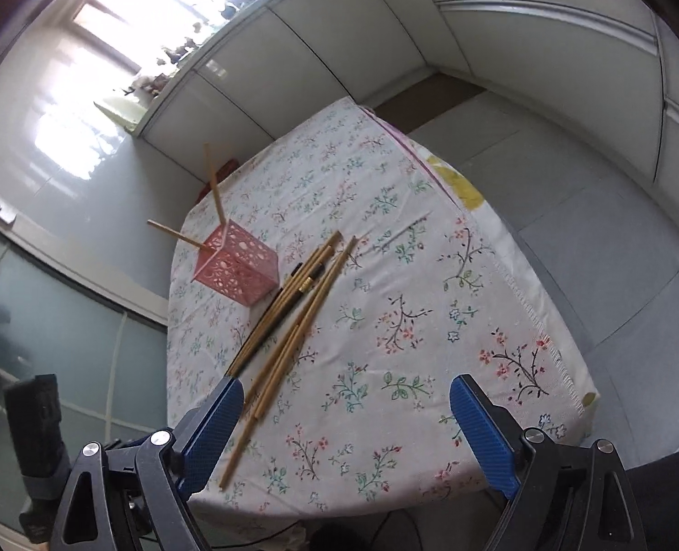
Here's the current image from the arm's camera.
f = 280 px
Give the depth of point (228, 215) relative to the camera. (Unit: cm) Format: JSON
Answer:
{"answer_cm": 64.5}
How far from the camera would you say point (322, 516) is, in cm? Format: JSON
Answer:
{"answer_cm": 18.3}
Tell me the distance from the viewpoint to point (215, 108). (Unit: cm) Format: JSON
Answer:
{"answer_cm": 97.9}
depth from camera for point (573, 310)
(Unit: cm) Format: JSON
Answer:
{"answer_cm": 37.8}
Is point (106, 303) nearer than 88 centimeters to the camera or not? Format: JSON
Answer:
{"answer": true}
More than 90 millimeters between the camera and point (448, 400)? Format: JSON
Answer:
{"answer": true}
